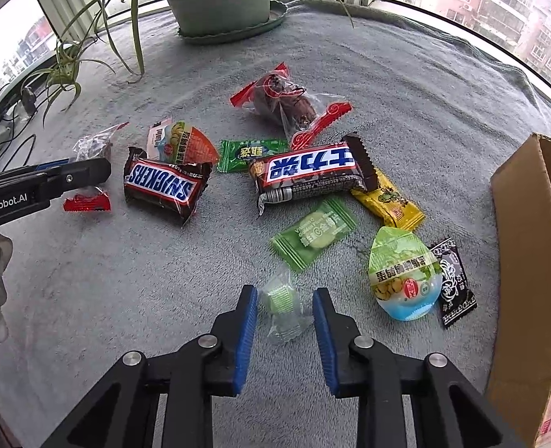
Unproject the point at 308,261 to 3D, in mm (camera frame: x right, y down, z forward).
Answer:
(18, 20, 136)

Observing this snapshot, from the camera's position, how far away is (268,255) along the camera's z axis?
0.462 ft

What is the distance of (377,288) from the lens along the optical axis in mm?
116

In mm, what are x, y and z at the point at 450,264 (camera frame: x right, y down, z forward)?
(102, 23, 119)

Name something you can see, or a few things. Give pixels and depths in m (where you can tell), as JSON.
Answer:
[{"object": "small clear-wrapped green candy", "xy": [281, 301]}, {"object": "grey tabletop", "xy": [118, 299], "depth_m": 0.139}, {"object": "cardboard box", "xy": [525, 234]}]

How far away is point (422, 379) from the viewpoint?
59 millimetres

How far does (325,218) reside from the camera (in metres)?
0.142

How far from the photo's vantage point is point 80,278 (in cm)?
14.7

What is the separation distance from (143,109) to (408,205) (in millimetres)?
247

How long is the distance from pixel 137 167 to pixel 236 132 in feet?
0.251

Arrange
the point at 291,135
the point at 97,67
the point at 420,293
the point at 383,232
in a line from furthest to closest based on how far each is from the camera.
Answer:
the point at 97,67
the point at 291,135
the point at 383,232
the point at 420,293

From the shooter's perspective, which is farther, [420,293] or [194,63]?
[194,63]

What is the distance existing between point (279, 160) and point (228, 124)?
7.0 cm

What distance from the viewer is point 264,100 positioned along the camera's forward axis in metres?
0.160

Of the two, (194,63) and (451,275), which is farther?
(194,63)

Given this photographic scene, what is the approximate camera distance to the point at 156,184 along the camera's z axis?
0.472ft

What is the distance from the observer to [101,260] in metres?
0.151

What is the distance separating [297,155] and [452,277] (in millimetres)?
116
